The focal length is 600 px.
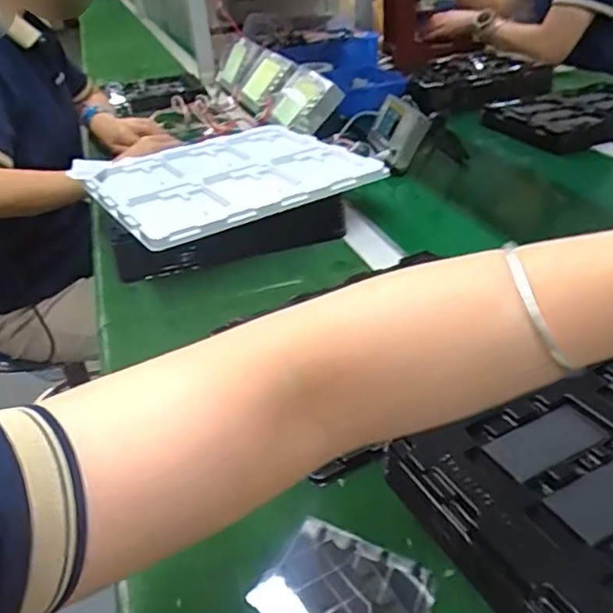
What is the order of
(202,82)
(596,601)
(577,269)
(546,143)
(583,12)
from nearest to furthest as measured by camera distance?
(577,269)
(596,601)
(546,143)
(583,12)
(202,82)

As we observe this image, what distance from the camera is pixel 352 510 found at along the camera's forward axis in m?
0.404

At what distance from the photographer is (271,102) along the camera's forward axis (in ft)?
3.896

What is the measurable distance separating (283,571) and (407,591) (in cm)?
7.5

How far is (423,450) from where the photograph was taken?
1.274 ft

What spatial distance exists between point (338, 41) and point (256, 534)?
1.560 metres

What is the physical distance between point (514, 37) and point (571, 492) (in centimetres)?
125.6

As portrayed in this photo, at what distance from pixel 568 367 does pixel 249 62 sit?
4.567ft

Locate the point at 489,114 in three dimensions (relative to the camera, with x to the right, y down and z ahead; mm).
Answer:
(331, -348, 1083)

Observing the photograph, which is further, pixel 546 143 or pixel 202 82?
pixel 202 82

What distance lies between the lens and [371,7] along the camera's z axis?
168.6 cm

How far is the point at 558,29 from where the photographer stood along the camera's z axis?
1.323m

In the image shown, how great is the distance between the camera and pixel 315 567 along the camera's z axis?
0.371m

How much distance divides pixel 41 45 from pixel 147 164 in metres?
0.415

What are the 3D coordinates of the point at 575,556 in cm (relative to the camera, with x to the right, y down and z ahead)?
(14.4, 13.4, 32.4)

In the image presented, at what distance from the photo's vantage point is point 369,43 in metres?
1.608

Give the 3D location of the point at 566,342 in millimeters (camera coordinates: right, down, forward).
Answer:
(112, 15, 261)

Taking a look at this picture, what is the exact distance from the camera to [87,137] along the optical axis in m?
1.386

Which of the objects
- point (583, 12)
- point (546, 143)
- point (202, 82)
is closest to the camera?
point (546, 143)

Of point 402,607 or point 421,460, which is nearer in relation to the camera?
point 402,607

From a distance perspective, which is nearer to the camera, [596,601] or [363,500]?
[596,601]

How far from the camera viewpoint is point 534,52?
1.341 m

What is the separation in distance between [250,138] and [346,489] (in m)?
0.725
